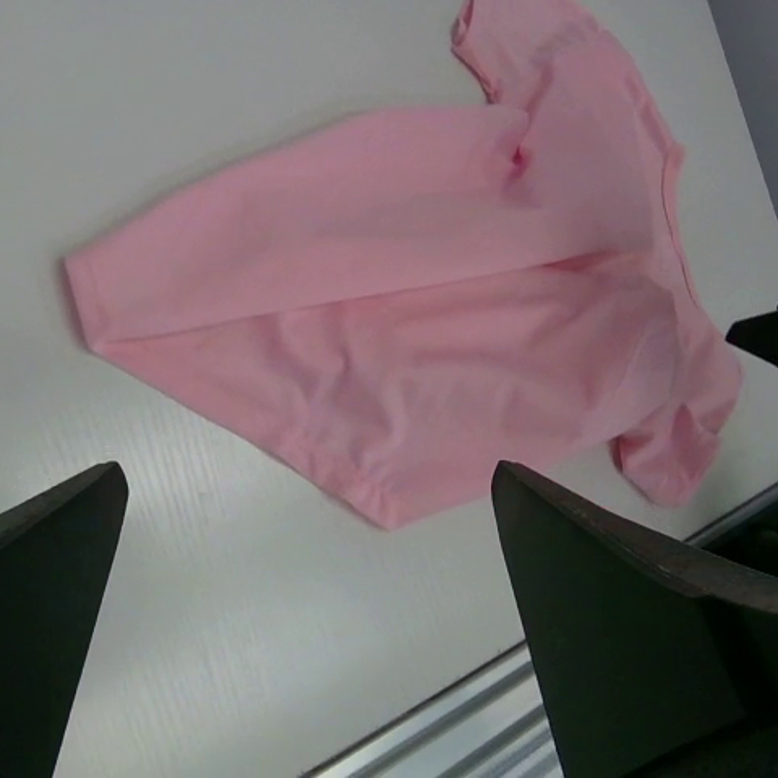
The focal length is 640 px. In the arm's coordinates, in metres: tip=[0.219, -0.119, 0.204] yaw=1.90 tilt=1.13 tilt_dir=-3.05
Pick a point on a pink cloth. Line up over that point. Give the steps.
Pink cloth: pixel (412, 299)
Spot straight below the gripper: (137, 499)
Gap right in the image ≈ 0.166 m
Gap up in the image ≈ 0.129 m
Image right, in the arm's axes = (cos(yaw), sin(yaw)) = (cos(1.90), sin(1.90)) = (-0.323, 0.946)
Image up, in the arm's axes = (-sin(yaw), cos(yaw)) = (-0.946, -0.323)
Move = gap right * image right + gap up * image up = 0.166 * (-0.323, 0.946) + 0.129 * (-0.946, -0.323) = (-0.176, 0.115) m
Target = tip + move = (0.219, -0.119) + (-0.176, 0.115) = (0.043, -0.004) m
Length of the move = sqrt((-0.176)^2 + 0.115^2) = 0.210 m
Lined up before moving (within 0.02 m)? 0.210 >= 0.02, so no
